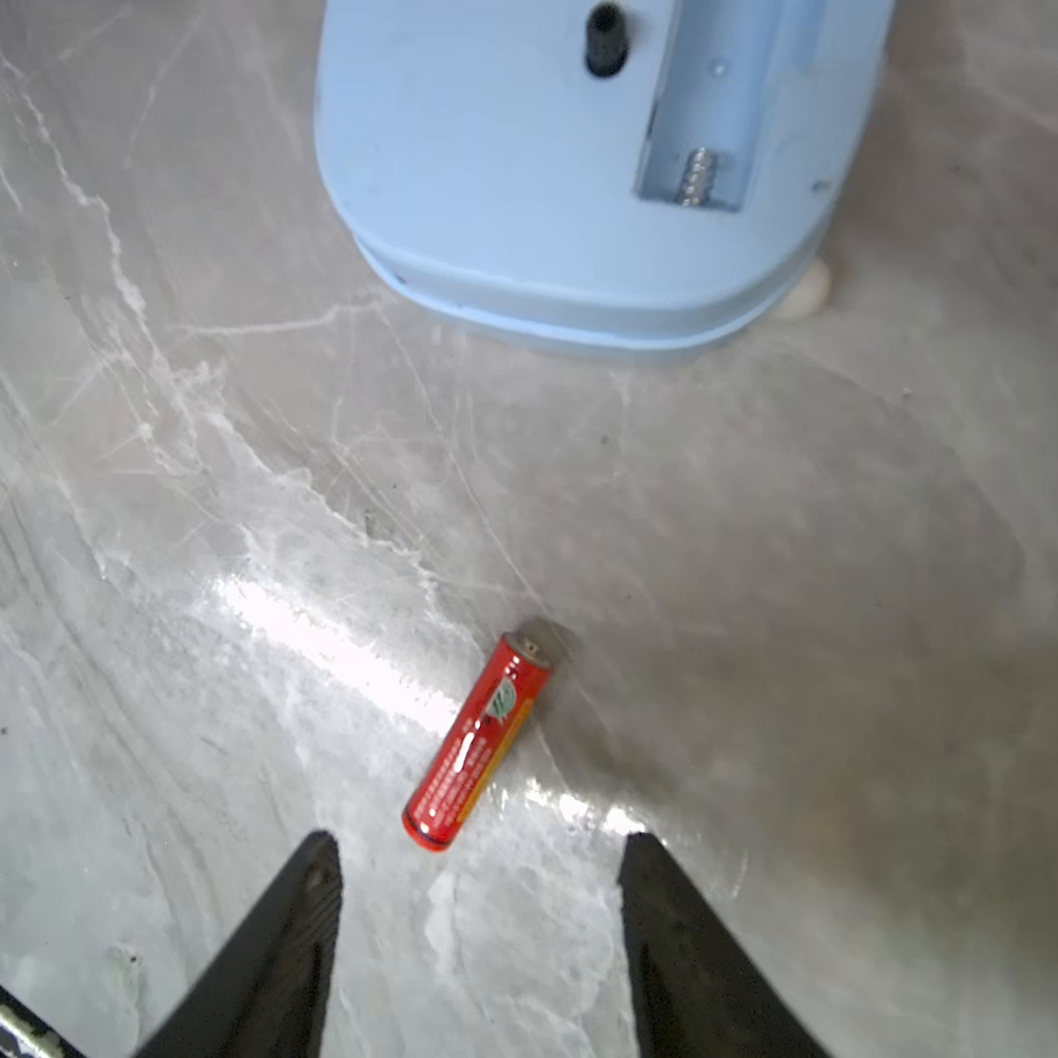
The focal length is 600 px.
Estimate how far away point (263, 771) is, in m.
0.156
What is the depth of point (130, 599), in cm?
16.2
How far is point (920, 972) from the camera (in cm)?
12.4
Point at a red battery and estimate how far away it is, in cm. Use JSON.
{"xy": [517, 670], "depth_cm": 12.9}
